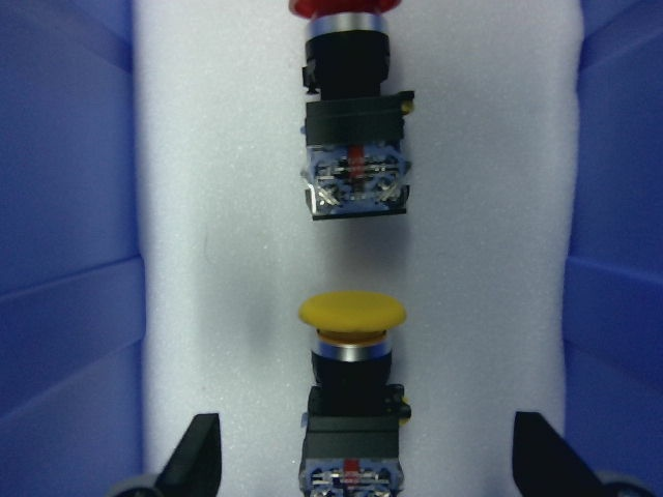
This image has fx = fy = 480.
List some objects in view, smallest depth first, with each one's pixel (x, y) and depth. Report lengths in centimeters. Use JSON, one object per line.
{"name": "blue plastic bin", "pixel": [71, 291], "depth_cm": 15.2}
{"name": "yellow push button switch", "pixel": [365, 313], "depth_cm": 17.3}
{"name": "white foam sheet", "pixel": [232, 246], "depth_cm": 19.1}

